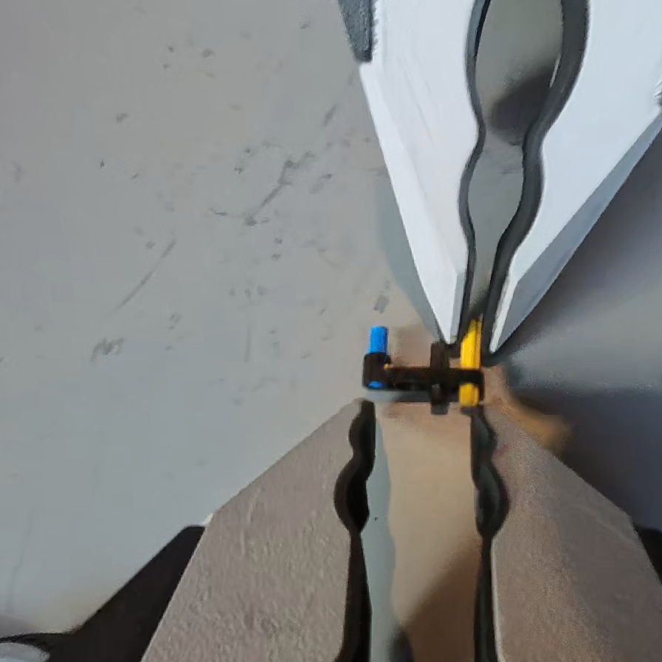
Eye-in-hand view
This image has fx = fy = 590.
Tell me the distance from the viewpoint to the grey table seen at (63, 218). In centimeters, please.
Approx. 20.8 centimeters.
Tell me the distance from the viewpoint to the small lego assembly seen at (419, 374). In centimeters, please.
Approx. 14.6 centimeters.
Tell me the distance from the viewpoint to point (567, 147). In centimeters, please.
Approx. 12.7 centimeters.
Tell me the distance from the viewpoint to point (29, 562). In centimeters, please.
Approx. 16.0 centimeters.
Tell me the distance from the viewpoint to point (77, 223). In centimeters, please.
Approx. 20.6 centimeters.
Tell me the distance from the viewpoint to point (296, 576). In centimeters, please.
Approx. 8.1 centimeters.
